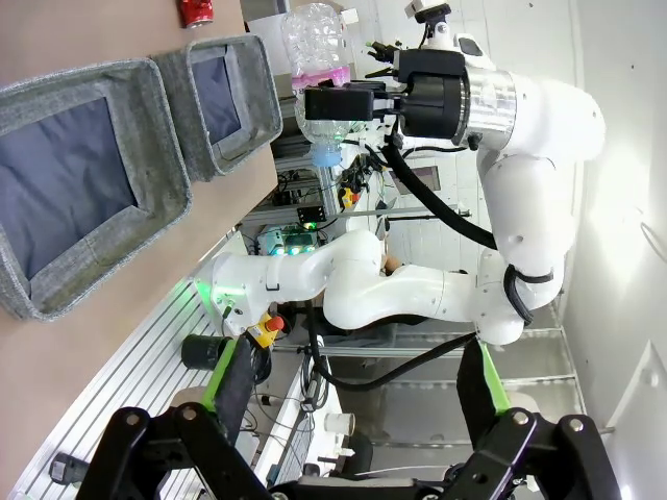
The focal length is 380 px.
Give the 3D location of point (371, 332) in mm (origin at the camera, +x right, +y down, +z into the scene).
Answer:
(249, 569, 2731)

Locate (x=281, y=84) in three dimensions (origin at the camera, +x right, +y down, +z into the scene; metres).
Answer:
(-0.266, -0.814, 1.669)

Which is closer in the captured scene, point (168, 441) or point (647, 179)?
point (168, 441)

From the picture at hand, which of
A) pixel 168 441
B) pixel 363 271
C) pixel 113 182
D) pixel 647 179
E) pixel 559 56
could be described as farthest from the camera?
pixel 559 56

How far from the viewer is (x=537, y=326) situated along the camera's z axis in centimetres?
331.5

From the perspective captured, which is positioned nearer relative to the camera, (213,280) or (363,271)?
(363,271)

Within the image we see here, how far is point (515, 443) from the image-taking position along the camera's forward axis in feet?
0.28

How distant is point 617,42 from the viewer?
1652 millimetres

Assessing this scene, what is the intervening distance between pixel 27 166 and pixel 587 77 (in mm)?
3304

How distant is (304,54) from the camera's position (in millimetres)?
312

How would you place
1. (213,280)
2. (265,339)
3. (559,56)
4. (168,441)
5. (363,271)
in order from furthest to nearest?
(559,56) > (265,339) > (213,280) > (363,271) > (168,441)

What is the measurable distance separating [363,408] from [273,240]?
5.397 ft

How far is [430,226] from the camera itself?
3340mm

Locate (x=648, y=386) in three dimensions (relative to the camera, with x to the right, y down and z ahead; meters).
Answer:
(1.897, 0.803, 1.631)

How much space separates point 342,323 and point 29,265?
0.58m

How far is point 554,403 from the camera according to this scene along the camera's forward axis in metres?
2.63

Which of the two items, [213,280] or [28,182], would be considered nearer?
[28,182]

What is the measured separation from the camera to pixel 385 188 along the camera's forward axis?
272.9 cm

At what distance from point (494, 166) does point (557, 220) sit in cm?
8.8

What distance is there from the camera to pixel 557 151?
33.5 centimetres

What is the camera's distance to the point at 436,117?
0.33m

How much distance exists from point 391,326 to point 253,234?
1189 millimetres

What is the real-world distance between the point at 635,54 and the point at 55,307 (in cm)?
268.7
